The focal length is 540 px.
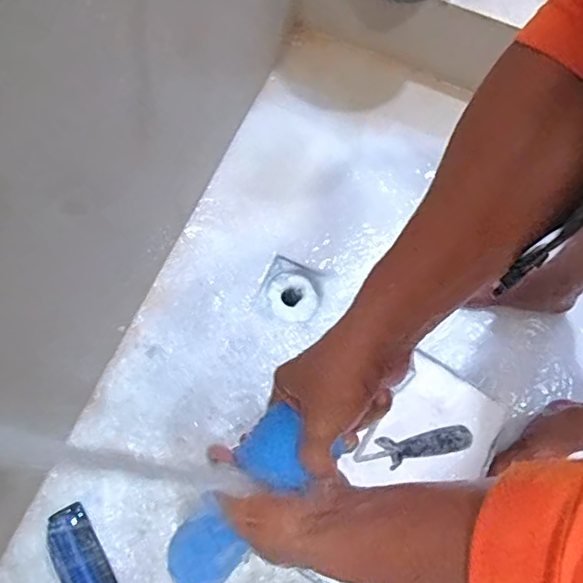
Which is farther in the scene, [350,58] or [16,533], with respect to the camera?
[350,58]

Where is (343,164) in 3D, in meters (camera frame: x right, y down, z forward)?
(0.098, -0.240, 1.022)

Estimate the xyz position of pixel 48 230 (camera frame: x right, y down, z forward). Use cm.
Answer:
(-38.4, -9.7, 85.9)

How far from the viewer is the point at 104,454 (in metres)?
0.81

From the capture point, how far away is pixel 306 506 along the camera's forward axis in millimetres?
380

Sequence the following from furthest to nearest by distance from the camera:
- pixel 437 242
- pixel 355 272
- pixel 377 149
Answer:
pixel 377 149 > pixel 355 272 > pixel 437 242

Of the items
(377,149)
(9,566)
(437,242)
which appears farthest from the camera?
(377,149)

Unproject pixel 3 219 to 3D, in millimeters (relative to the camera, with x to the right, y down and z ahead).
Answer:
(-424, -106, 801)

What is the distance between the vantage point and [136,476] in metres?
0.81

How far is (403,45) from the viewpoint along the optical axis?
1095mm

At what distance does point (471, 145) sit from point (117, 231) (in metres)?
0.72

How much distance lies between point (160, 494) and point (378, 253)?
1.716 ft

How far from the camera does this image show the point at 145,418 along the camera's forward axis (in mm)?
815

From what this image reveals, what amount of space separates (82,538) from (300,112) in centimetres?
81.9

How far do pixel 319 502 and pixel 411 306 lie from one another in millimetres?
153

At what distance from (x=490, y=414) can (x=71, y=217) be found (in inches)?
28.58

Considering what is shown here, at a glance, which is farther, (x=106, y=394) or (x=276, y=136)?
(x=276, y=136)

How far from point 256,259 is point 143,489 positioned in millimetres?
403

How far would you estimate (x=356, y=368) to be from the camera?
352 mm

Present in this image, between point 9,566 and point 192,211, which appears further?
point 192,211

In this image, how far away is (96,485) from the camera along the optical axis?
794 mm

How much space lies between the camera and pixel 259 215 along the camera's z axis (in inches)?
37.67

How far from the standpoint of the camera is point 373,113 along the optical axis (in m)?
1.08
